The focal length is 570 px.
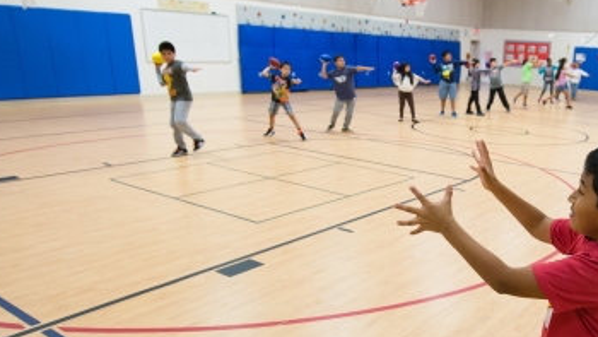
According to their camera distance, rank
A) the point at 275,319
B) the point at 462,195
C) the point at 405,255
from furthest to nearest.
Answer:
the point at 462,195
the point at 405,255
the point at 275,319

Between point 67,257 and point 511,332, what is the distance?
374 cm

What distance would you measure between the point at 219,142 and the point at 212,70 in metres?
9.13

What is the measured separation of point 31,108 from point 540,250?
44.6ft

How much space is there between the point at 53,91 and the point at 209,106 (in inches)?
142

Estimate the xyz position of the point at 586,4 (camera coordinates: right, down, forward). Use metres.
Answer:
(13.41, -7.77, 25.12)

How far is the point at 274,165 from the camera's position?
29.4 feet

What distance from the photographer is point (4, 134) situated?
1190 centimetres

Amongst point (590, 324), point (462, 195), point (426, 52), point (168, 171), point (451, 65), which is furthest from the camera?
point (426, 52)

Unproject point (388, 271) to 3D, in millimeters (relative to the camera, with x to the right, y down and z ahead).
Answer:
(768, 866, 4724)

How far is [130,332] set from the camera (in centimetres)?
393

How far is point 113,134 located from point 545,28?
22.5 metres

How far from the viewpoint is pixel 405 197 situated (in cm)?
691

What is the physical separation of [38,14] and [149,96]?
3203 millimetres

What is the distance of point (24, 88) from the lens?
1622 centimetres

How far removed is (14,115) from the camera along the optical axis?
14.4m

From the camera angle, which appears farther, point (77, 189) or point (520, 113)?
point (520, 113)

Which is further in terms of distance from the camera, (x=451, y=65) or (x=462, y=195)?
(x=451, y=65)

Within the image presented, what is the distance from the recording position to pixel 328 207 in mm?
6656

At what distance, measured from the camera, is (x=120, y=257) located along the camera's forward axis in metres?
5.29

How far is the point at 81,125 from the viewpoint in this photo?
13.1 m

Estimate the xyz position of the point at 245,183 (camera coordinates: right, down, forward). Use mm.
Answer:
(-596, 232, 7824)
